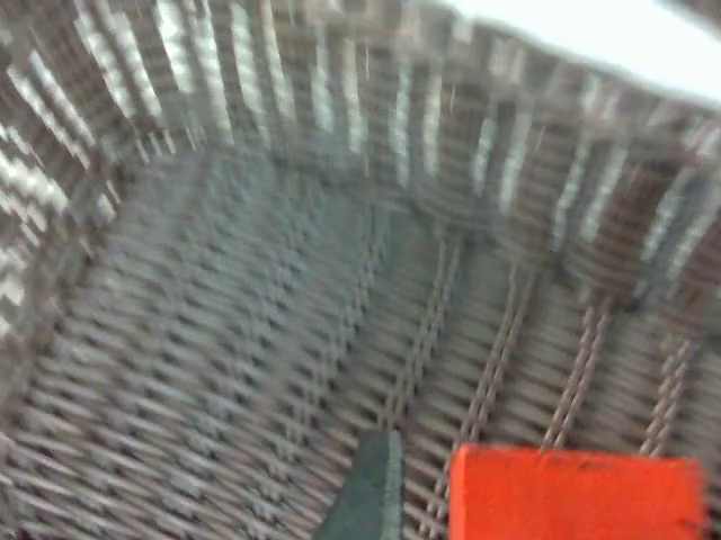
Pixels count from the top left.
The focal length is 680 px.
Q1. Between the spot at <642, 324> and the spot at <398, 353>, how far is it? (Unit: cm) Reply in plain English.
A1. Roughly 6.6 centimetres.

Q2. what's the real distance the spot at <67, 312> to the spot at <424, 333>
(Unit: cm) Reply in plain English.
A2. Estimated: 10.3 centimetres.

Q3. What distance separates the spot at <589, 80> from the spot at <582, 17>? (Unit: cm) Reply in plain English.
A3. 8.2 centimetres or so.

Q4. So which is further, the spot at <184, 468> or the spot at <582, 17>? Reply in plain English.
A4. Farther: the spot at <582, 17>

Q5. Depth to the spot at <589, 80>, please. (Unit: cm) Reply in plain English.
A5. Roughly 15.3 centimetres.

